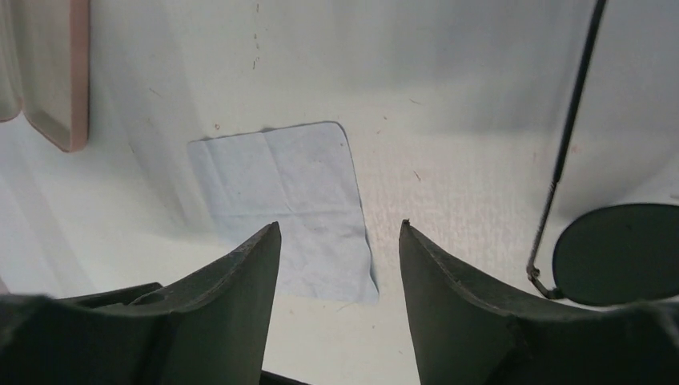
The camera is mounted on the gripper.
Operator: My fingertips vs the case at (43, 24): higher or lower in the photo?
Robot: The fingertips are lower in the photo.
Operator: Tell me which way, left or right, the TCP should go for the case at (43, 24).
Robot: Left, no doubt.
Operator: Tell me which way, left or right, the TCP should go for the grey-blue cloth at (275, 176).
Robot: Left, no doubt.
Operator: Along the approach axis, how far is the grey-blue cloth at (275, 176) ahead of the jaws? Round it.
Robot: 0.08 m from the fingertips.
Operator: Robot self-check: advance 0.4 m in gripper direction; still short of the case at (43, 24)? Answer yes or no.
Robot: No.
